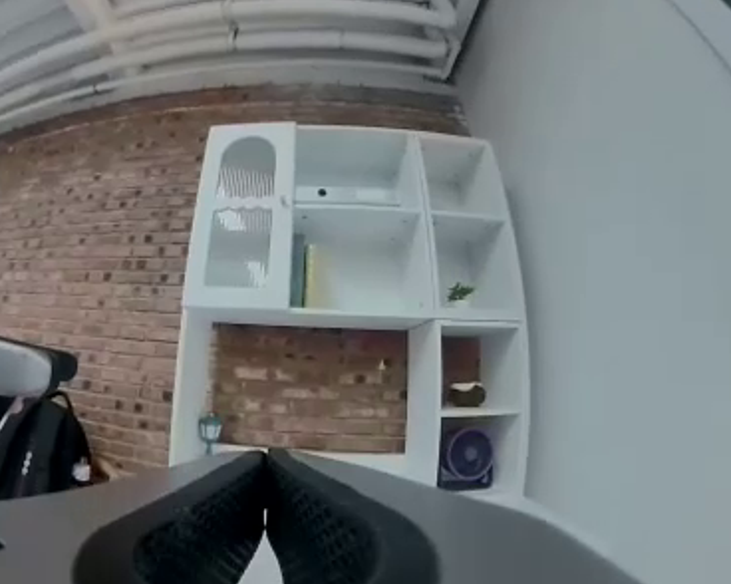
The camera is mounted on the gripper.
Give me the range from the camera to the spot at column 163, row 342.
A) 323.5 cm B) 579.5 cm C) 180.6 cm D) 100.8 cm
D
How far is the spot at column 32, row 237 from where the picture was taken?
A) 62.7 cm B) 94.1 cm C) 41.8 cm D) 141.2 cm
B
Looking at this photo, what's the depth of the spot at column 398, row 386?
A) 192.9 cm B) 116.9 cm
B
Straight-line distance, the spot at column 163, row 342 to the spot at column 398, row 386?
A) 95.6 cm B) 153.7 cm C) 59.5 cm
A
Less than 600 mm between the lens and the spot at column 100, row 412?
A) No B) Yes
A
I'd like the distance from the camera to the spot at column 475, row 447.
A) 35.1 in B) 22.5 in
A
